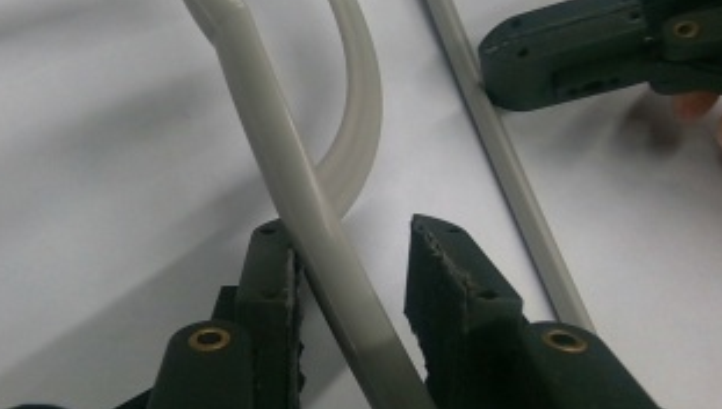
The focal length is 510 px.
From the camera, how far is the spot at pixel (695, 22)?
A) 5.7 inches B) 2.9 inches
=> A
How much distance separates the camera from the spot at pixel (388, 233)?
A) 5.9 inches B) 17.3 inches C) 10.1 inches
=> A
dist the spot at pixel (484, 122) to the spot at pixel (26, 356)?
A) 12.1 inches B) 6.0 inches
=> B
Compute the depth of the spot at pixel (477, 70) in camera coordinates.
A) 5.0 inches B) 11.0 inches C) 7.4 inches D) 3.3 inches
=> C
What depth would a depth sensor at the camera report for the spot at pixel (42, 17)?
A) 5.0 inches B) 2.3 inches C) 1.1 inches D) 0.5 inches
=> A
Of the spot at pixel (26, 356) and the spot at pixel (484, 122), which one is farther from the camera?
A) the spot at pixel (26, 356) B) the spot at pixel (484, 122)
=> B
